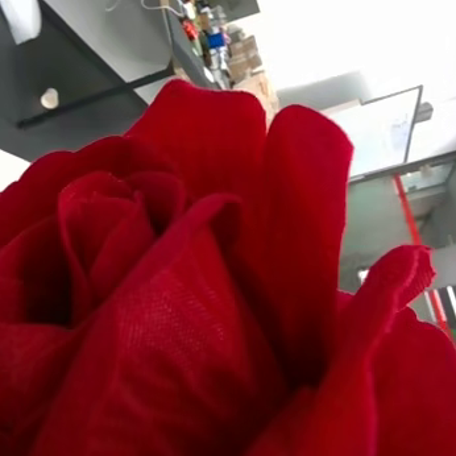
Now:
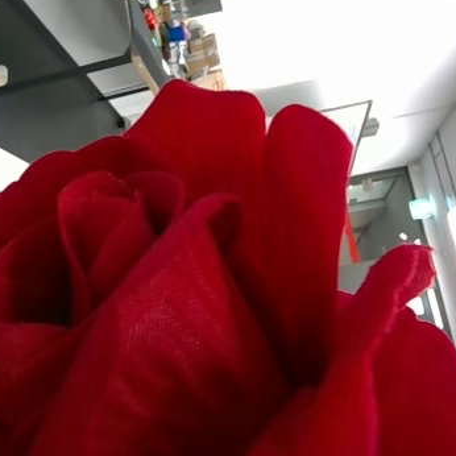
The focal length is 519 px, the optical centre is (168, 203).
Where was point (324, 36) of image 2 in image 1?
[367, 25]
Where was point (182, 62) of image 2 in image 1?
[224, 67]
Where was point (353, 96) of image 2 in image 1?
[402, 83]
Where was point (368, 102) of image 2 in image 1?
[418, 87]
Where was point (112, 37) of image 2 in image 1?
[154, 51]
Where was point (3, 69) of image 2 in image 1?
[53, 92]
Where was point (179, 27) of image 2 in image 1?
[219, 33]
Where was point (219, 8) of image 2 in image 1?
[257, 10]
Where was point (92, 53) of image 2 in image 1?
[137, 68]
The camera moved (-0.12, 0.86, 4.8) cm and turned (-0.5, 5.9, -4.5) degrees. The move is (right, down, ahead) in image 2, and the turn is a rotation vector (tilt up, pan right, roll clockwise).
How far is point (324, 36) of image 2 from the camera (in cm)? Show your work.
In image 1: (367, 25)
Lens distortion: small
With the camera's turn undone = (367, 25) rotated by (0.5, -5.9, 4.5) degrees = (321, 40)
Disparity in y = 40 - 36 = 4 px, too small to triangulate
Depth by eye: about 300.6 cm
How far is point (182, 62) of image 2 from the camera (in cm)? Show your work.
In image 1: (224, 67)
Lens distortion: small
With the camera's turn undone = (224, 67) rotated by (0.5, -5.9, 4.5) degrees = (181, 66)
Disparity in y = 66 - 62 = 4 px, too small to triangulate
Depth by eye: about 260.1 cm
